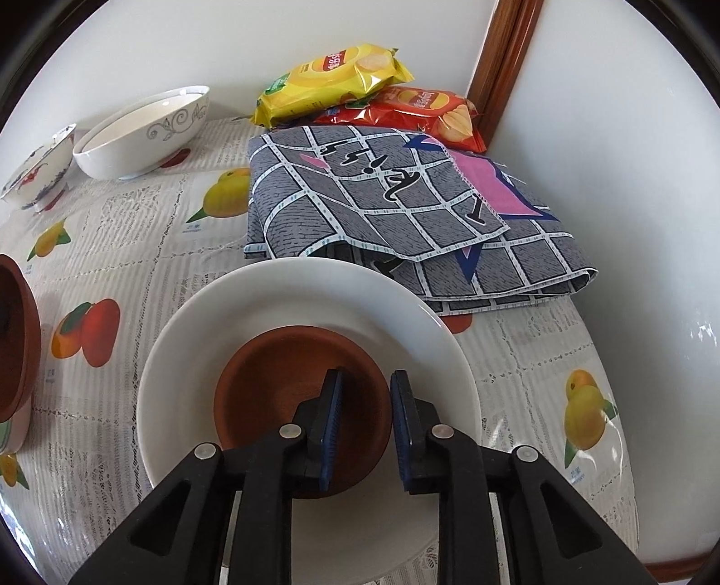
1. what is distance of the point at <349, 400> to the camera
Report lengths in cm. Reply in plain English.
I'd say 10.9 cm.
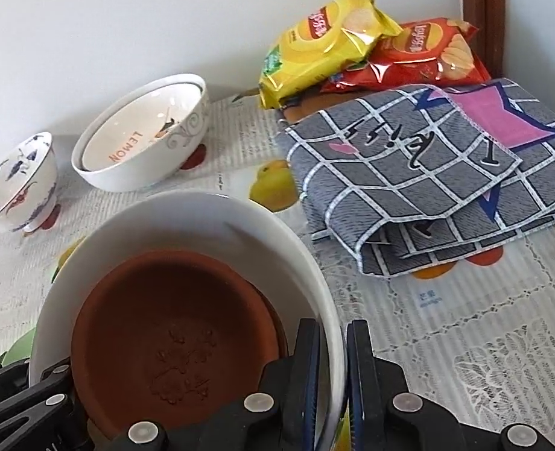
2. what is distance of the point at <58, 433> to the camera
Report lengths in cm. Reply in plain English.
I'd say 8.4 cm.
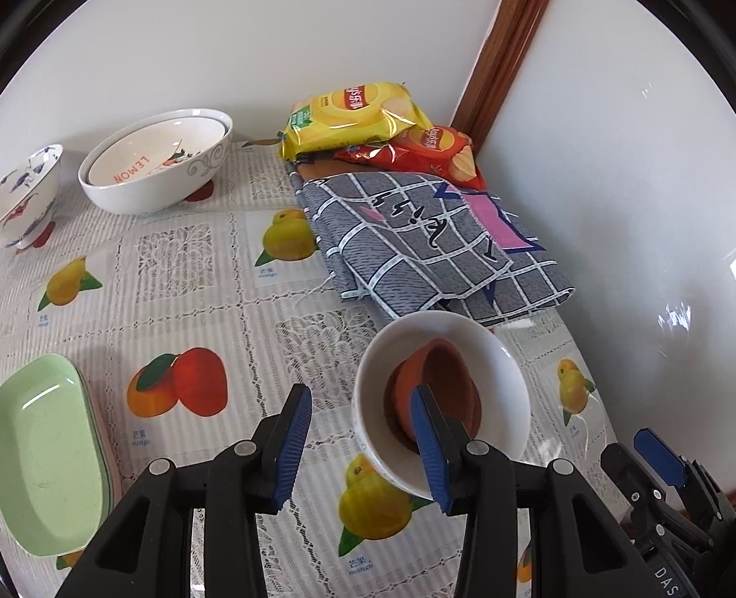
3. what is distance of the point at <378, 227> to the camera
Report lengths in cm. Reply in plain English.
I'd say 24.5 cm.
